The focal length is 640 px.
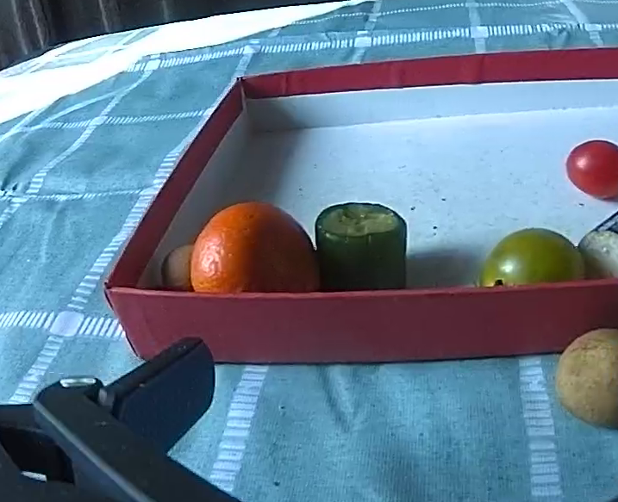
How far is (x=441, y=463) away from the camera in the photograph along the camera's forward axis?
6.57 inches

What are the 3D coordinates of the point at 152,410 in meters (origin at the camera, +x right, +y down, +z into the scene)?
(-0.029, 0.029, 0.113)

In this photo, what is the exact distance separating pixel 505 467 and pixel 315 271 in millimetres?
88

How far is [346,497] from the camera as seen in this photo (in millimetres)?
163

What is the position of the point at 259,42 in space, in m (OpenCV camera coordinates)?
(-0.042, -0.163, 0.490)

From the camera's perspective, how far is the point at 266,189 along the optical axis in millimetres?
301

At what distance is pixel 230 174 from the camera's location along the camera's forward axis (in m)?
0.31

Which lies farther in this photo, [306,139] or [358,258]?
[306,139]

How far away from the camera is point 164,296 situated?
19.6 cm

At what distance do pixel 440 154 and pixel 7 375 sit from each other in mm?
215

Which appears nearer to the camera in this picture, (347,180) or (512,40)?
(347,180)

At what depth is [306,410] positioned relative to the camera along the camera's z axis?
0.630 ft

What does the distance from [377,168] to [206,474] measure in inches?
6.72

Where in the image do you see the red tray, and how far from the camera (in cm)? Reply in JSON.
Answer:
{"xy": [531, 322], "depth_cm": 17.7}

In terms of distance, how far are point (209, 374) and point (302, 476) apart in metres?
0.05

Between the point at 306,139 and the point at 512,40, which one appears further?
the point at 512,40

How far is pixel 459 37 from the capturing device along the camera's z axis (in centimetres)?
44.4

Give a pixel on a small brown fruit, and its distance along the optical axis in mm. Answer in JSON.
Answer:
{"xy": [596, 375], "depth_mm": 153}

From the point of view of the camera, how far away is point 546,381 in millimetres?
180
